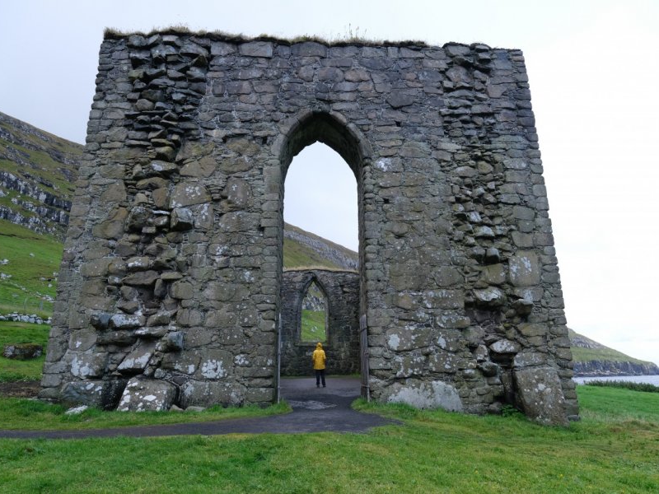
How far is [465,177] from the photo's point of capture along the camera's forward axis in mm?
10454

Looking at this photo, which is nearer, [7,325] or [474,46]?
[474,46]

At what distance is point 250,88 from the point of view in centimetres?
1066

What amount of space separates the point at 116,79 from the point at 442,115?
8143 millimetres

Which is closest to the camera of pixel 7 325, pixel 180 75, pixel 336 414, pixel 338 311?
pixel 336 414

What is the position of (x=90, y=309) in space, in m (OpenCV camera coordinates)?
(-5.05, 1.31, 9.14)

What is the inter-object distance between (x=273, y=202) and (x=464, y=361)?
5.46 meters

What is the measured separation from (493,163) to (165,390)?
8995 mm

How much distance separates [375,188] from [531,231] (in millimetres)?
3836

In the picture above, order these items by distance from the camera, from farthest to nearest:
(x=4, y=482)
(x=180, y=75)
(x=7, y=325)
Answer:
1. (x=7, y=325)
2. (x=180, y=75)
3. (x=4, y=482)

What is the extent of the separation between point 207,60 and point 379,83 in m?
4.35

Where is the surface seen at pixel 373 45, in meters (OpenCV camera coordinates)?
(1.15, -5.24, 11.17)

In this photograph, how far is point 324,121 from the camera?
35.8ft

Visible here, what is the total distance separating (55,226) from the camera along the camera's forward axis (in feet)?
228

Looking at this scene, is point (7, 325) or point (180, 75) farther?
point (7, 325)

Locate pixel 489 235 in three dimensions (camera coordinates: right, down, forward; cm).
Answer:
(374, -26, 998)

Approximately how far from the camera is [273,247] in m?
9.58

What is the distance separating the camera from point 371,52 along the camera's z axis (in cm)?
1113

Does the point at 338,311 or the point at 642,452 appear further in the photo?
the point at 338,311

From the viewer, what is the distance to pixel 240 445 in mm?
5196

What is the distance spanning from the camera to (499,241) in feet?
32.9

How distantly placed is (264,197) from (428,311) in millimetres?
4541

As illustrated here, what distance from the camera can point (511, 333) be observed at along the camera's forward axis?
9453mm
